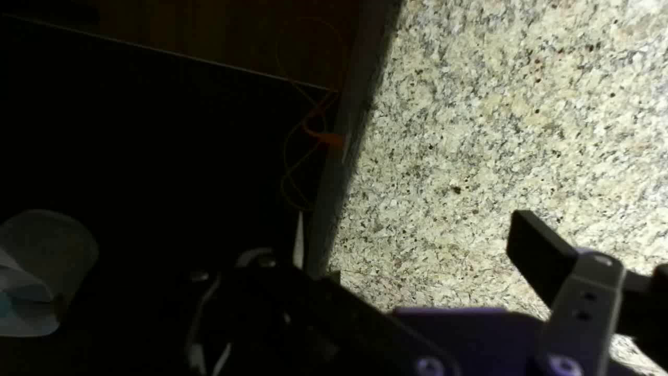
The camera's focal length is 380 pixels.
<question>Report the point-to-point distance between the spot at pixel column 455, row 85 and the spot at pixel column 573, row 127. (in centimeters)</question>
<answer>Roughly 14.3 cm in a straight line.</answer>
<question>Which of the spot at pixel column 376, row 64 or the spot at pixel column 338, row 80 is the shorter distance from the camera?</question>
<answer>The spot at pixel column 376, row 64 is the nearer one.</answer>
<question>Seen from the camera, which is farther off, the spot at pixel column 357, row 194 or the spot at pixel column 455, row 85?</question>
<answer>It would be the spot at pixel column 357, row 194.</answer>
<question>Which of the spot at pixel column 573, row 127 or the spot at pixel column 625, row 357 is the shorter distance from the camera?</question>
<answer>The spot at pixel column 573, row 127 sits closer.</answer>
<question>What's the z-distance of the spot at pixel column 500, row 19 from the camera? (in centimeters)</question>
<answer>36.7 cm or so.</answer>
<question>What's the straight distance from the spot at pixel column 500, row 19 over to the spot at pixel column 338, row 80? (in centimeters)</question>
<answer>Straight line: 94.4 cm.</answer>
